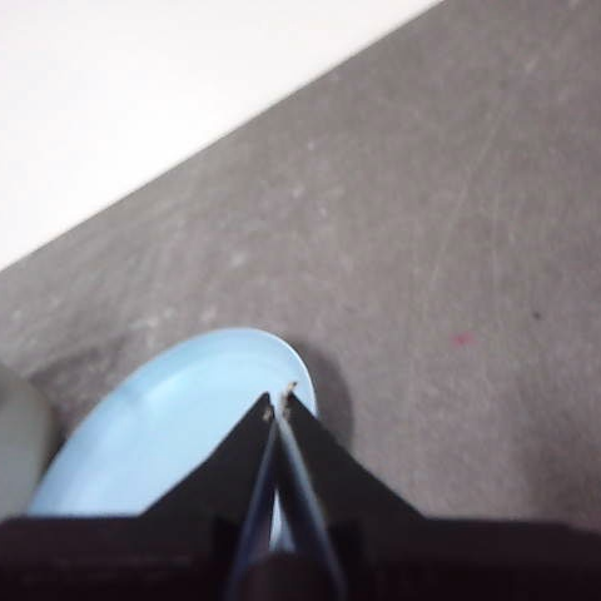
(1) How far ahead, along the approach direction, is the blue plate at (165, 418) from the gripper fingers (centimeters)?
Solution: The blue plate at (165, 418): 20.8 cm.
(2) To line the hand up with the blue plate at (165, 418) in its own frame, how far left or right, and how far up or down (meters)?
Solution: It's 0.074 m to the left and 0.139 m down.
